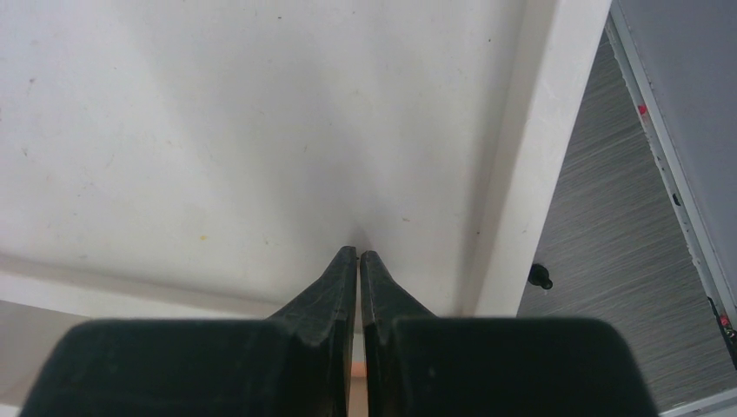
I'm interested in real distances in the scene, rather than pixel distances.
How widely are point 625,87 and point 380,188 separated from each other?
1.071 feet

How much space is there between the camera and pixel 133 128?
156 millimetres

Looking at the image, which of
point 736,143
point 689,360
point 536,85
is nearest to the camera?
point 536,85

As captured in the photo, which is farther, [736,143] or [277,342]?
[736,143]

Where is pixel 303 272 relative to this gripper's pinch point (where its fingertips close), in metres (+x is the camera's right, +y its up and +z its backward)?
(-0.023, -0.007, -0.012)

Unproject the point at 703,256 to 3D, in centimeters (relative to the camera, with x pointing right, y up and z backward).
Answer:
(35.6, -4.6, -39.0)

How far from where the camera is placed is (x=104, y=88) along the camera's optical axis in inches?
6.08

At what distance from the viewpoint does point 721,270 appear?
40.2 cm

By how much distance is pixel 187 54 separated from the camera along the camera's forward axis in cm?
14.8

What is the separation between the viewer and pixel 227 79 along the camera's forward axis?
0.488 feet

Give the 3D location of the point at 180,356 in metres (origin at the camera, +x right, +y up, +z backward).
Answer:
(-0.015, -0.012, -0.031)

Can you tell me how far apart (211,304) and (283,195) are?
0.192ft

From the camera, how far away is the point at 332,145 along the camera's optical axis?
152 millimetres

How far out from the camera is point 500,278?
0.472ft

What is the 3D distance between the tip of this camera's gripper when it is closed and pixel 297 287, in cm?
3.2

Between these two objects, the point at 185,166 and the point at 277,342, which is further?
the point at 185,166

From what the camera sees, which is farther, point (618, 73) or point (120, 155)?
point (618, 73)

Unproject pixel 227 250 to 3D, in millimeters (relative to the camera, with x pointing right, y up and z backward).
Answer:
(-59, -16, -162)

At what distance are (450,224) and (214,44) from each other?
0.118 metres

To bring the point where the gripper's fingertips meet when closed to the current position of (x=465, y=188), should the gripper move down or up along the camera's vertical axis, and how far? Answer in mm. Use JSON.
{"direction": "up", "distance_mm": 28}

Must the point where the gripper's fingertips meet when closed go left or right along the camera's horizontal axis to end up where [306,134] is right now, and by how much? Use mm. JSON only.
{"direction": "left", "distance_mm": 20}

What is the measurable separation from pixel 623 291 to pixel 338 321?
412 millimetres

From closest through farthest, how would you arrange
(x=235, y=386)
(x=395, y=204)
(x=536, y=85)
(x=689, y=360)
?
(x=235, y=386), (x=536, y=85), (x=395, y=204), (x=689, y=360)

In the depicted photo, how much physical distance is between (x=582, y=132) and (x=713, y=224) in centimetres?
17.9

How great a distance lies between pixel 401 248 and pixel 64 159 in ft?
0.497

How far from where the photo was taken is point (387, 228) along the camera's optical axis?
158 mm

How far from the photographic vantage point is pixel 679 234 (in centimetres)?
36.8
